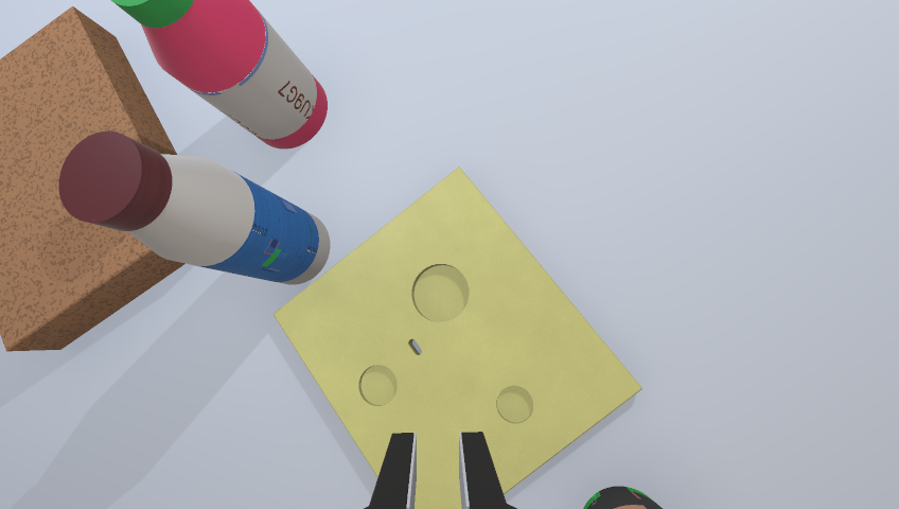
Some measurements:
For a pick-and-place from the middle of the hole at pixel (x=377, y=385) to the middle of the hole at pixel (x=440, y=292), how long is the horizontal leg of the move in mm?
~57 millimetres
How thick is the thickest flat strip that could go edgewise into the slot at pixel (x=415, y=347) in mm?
~4 millimetres
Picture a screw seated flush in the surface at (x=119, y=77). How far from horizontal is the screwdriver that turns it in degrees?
~0 degrees
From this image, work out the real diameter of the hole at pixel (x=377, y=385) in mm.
~21 millimetres
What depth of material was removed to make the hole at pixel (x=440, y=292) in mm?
~5 millimetres
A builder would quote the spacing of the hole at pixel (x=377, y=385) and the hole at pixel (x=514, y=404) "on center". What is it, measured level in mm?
~70 millimetres
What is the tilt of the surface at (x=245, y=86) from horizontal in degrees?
~90 degrees
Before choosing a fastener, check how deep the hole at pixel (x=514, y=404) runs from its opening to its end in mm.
~3 millimetres
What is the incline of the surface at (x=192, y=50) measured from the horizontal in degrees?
~63 degrees
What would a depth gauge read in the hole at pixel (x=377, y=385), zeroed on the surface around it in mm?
~3 millimetres
